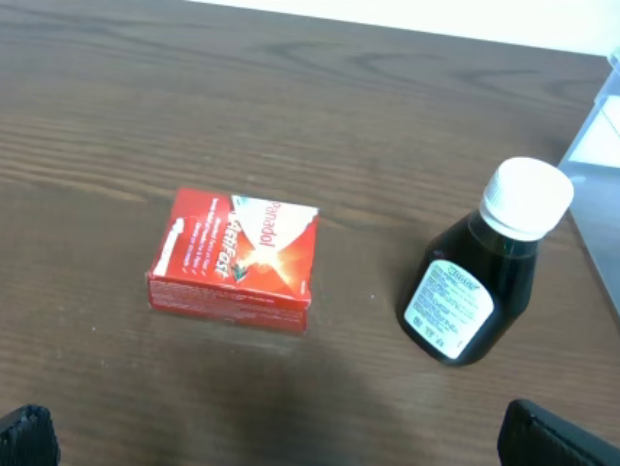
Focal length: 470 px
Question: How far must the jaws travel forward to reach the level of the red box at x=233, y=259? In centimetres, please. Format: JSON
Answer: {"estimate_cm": 15.3}

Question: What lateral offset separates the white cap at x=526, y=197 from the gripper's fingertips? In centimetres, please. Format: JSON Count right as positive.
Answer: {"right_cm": 10.1}

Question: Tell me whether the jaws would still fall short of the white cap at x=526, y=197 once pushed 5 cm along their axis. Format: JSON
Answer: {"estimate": true}

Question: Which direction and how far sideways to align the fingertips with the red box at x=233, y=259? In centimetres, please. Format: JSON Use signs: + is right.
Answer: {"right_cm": -1.7}

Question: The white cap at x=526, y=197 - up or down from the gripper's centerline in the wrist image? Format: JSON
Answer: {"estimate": "up"}

